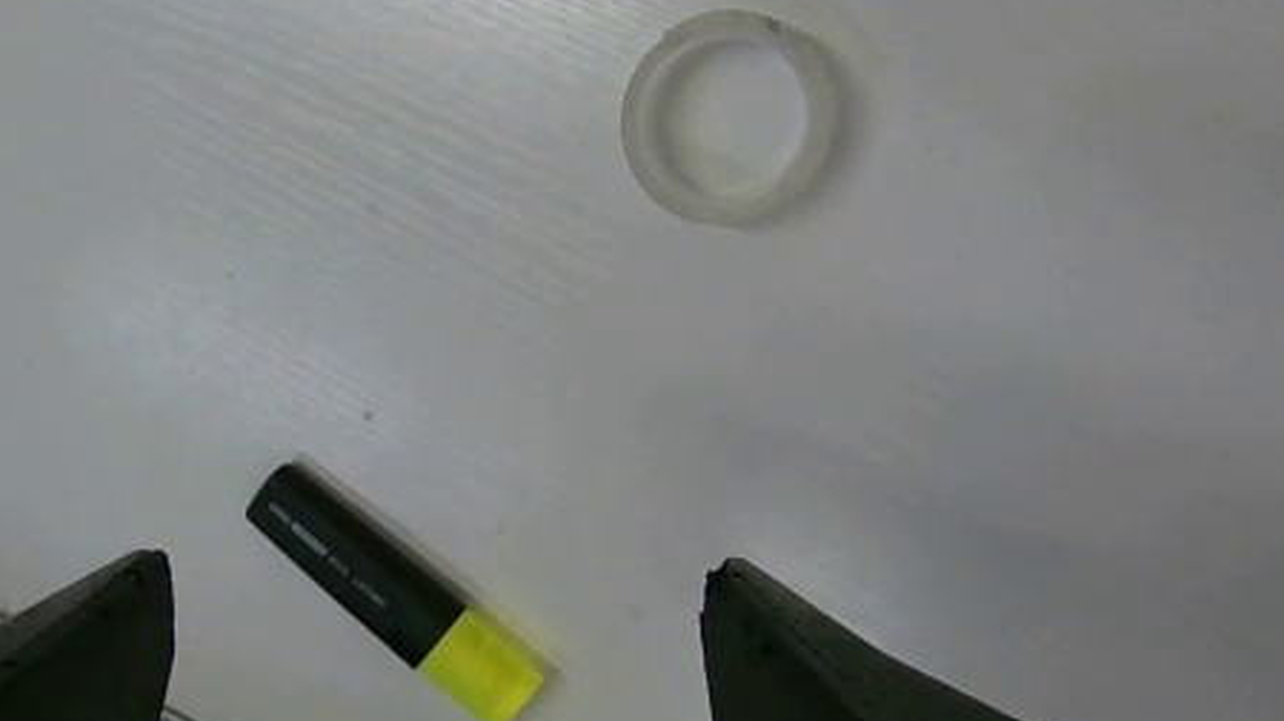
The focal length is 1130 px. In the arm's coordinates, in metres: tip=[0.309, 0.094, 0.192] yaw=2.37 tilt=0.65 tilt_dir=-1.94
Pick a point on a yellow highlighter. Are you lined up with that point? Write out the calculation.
Yellow highlighter: pixel (404, 602)
Going straight down, the gripper lands at: (642, 339)
Gap right in the picture ≈ -0.067 m
Gap up in the picture ≈ -0.083 m
Picture right, in the arm's axes = (cos(yaw), sin(yaw)) = (cos(2.37), sin(2.37)) = (-0.717, 0.697)
Picture up, in the arm's axes = (-sin(yaw), cos(yaw)) = (-0.697, -0.717)
Move = gap right × picture right + gap up × picture up = -0.067 × (-0.717, 0.697) + (-0.083) × (-0.697, -0.717) = (0.106, 0.013) m
Target = tip + move = (0.309, 0.094) + (0.106, 0.013) = (0.415, 0.107) m
Distance to move = √(0.106² + 0.013²) = 0.107 m
Lined up (within 0.02 m)? 0.107 ≥ 0.02, so no
